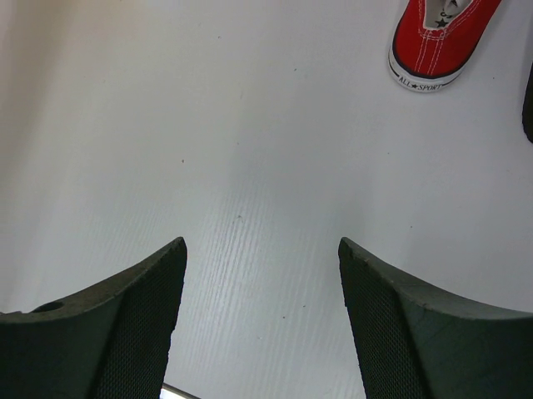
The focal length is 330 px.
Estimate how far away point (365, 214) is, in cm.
28.1
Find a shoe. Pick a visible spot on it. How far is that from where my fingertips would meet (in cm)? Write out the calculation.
Where the fingertips would meet: at (260, 245), depth ≈ 14.9 cm
Shoe: at (439, 32), depth ≈ 21.9 cm
Ahead = object depth - fingertip depth = 21.9 - 14.9 = 7.0 cm
Right of the fingertips ≈ 12.0 cm
Down from the fingertips ≈ -13.5 cm
Straight-line distance = sqrt(ahead^2 + right^2 + down^2) = sqrt(7.0^2 + 12.0^2 + (-13.5)^2) = 19.4 cm
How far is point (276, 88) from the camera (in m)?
0.318
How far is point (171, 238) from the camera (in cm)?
31.7
